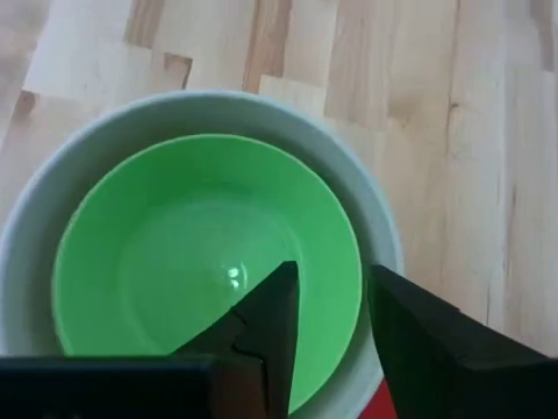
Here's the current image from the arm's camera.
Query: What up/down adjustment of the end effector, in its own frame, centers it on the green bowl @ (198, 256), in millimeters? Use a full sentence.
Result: For the arm to point straight at the green bowl @ (198, 256), its up/down shift in the gripper's own frame is 29 mm down.
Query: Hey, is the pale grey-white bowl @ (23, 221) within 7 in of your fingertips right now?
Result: yes
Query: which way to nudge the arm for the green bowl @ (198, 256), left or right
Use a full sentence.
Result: To line up with the green bowl @ (198, 256), the gripper must shift left.
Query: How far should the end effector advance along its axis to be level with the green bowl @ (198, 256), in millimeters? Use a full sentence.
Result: The green bowl @ (198, 256) lies ahead of the gripper tips, along the gripper axis, by 73 mm.
